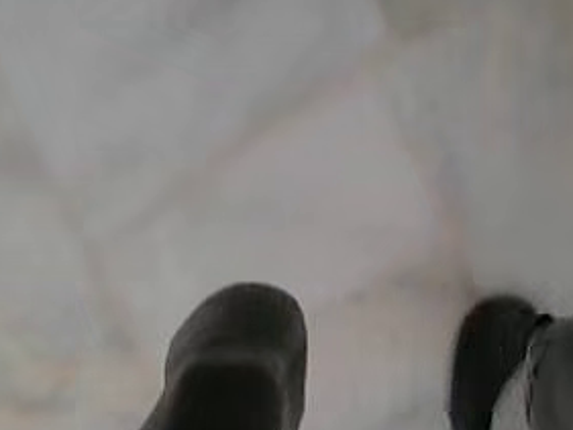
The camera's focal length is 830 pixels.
What depth would a depth sensor at the camera report for the spot at pixel x=325, y=49? Measure in centimeters.
=> 64.3 centimeters
Estimate the distance from the camera to the spot at pixel x=398, y=49. Measure in centimeters.
=> 63.6 centimeters
How far would I have to move to get from the spot at pixel x=123, y=365 to the spot at pixel x=325, y=49 in a straight line? Measure in centimeters.
=> 29.0 centimeters
I'd like the distance from the camera to the spot at pixel x=396, y=102. Measure in centimeters.
=> 63.5 centimeters
I want to know how far the spot at pixel x=400, y=353 is from the camera. Measure in centimeters.
=> 62.4 centimeters
